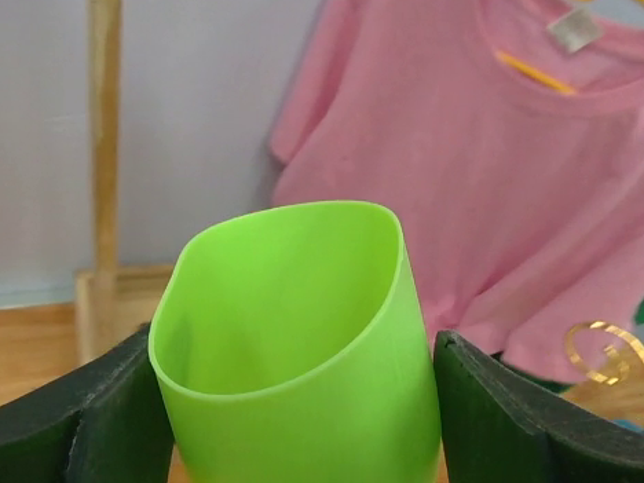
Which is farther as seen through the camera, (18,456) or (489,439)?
(489,439)

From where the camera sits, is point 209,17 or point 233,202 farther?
point 233,202

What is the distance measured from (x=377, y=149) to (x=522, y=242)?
18.4cm

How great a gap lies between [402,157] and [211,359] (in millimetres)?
470

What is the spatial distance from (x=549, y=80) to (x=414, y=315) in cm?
43.0

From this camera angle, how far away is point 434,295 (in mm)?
693

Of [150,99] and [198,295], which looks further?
[150,99]

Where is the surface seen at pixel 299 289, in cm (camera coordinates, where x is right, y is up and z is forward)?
(-0.7, -1.5, 16.8)

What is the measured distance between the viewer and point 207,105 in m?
0.583

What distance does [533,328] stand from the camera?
556mm

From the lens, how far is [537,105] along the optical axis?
1.601 feet

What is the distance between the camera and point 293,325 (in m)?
0.169

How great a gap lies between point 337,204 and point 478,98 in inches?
15.78

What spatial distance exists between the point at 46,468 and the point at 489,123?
51.2 cm

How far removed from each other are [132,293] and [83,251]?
7.9 centimetres

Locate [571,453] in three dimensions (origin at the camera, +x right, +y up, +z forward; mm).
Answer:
(33, -28, 70)

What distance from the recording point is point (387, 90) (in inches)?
22.03

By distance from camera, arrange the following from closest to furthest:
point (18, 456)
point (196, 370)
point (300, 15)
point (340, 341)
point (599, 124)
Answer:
point (18, 456) → point (196, 370) → point (340, 341) → point (599, 124) → point (300, 15)

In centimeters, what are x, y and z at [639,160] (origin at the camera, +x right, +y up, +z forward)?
(26.6, 6.8, 45.5)

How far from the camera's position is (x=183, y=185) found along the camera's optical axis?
645 mm

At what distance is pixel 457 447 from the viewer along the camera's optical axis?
0.415ft

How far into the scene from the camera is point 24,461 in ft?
0.212

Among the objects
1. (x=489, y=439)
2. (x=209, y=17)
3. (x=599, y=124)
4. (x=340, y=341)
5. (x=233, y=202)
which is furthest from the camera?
(x=233, y=202)
